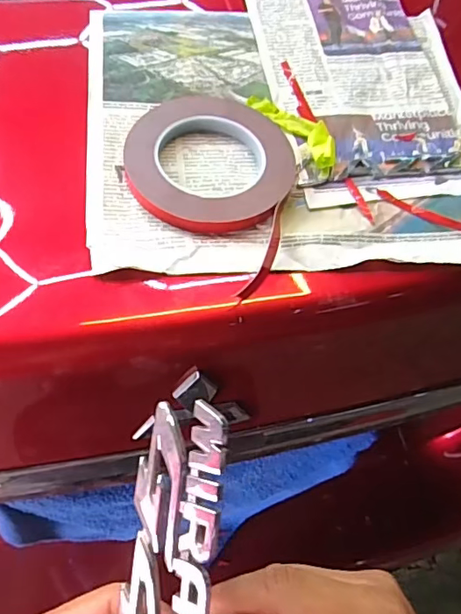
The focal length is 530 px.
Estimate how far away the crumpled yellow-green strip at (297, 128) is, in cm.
41.2
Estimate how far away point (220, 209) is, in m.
0.380
